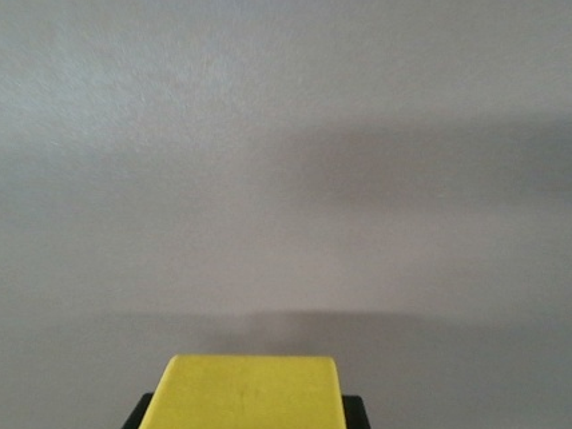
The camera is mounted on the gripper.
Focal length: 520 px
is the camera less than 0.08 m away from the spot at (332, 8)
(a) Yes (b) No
(b) No
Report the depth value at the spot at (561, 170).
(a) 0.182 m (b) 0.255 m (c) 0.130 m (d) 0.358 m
(a) 0.182 m
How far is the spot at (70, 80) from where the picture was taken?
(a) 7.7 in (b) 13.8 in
(a) 7.7 in
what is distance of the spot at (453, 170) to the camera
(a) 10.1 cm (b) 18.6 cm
(b) 18.6 cm
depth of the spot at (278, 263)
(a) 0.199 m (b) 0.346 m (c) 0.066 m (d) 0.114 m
(a) 0.199 m
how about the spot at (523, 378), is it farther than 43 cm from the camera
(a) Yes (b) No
(b) No
